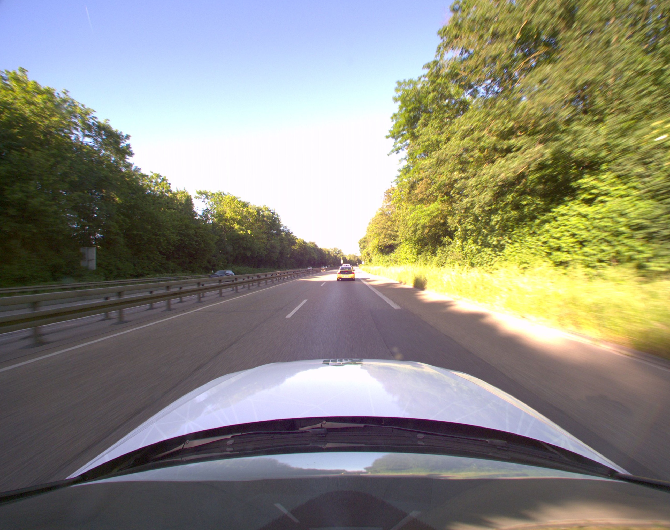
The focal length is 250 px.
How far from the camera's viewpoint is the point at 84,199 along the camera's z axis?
22044 millimetres

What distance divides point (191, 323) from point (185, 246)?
34.1 m

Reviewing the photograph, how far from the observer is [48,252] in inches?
802

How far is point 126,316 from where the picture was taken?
8804 millimetres

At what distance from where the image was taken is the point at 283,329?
19.7 ft

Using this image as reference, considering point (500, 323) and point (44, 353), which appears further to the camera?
point (500, 323)

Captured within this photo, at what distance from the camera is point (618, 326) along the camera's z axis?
4612mm

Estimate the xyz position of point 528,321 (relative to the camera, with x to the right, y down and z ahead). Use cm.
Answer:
(506, 152, 669)

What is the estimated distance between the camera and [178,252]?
34.6 metres

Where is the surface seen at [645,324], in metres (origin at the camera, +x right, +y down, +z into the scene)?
(5.07, 1.00, 4.16)

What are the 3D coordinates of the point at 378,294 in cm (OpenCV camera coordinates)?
(197, 158, 1274)

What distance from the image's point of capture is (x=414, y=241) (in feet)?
96.7

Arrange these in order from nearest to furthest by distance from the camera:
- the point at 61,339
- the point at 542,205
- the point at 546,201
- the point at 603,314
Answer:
1. the point at 603,314
2. the point at 61,339
3. the point at 542,205
4. the point at 546,201

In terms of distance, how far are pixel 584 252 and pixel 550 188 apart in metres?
5.98

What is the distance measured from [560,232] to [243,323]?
11988 mm

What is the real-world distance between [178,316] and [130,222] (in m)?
30.1

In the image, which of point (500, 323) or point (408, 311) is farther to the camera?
point (408, 311)

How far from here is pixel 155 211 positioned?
29794 mm

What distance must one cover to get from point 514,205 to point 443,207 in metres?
5.24

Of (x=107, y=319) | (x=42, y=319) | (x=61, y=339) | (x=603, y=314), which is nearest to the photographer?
(x=603, y=314)

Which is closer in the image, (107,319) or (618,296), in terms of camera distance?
(618,296)

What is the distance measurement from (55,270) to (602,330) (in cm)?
3214

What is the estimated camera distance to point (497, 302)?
27.2 ft
